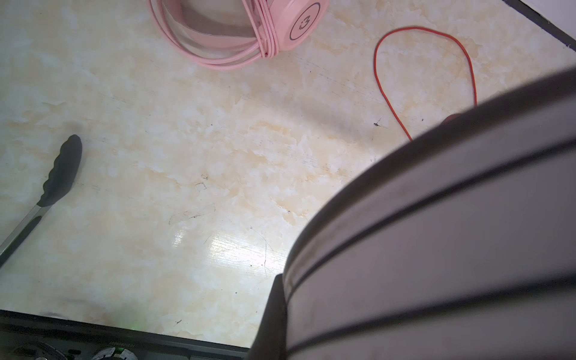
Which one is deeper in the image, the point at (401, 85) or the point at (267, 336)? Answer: The point at (401, 85).
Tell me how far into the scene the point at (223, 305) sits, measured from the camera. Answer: About 33.1 cm.
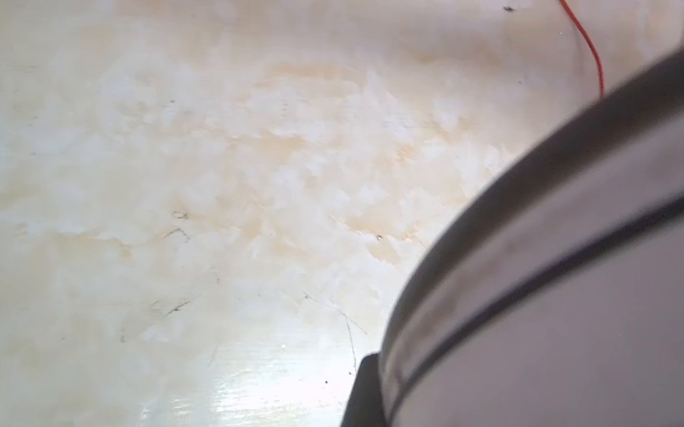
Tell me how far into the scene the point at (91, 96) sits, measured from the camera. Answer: About 33.0 cm.
